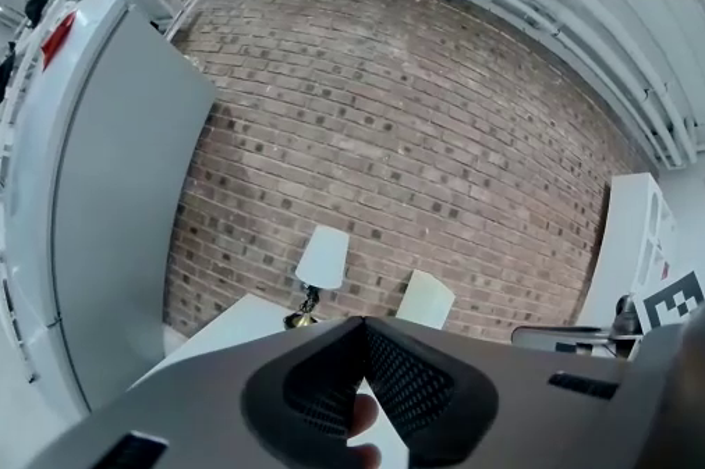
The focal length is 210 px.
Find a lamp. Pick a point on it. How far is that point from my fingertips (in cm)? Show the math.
Where the fingertips would meet: pixel (383, 309), depth: about 11.0 cm
Lamp: pixel (319, 270), depth: about 62.3 cm
Ahead = object depth - fingertip depth = 62.3 - 11.0 = 51.3 cm
Right of the fingertips: about -16.0 cm
Down from the fingertips: about 12.3 cm
Total distance = sqrt(ahead^2 + right^2 + down^2) = sqrt(51.3^2 + (-16.0)^2 + 12.3^2) = 55.1 cm
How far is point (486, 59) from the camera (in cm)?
84.1
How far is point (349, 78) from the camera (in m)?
0.789
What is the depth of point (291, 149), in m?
0.779
